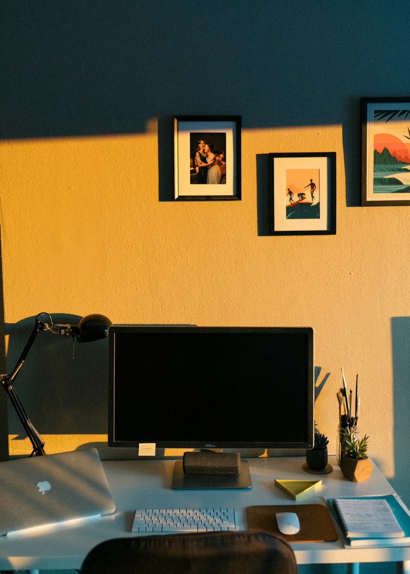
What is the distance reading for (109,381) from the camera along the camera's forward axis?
5.36ft

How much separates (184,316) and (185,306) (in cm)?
4

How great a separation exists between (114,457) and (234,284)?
0.81 meters

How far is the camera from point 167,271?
1.88 meters

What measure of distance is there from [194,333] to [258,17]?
1.19 m

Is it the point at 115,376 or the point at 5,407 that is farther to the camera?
the point at 5,407

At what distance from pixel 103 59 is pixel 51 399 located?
4.24ft

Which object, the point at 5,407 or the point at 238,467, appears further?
the point at 5,407

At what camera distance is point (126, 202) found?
185cm

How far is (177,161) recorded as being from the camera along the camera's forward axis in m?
1.83

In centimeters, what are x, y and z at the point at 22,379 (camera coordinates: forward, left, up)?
(189, 70, -35)

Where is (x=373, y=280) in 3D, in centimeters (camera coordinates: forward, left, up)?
(189, -65, 2)

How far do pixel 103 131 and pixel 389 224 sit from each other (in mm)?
1134

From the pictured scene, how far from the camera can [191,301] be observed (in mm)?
1885

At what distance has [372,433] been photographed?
75.4 inches

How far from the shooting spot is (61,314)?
6.17ft

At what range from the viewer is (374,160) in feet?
6.02

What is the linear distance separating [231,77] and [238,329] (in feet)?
3.10

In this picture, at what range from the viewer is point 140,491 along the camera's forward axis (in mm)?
1589

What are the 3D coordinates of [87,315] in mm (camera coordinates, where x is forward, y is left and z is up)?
(1740, 415, -102)
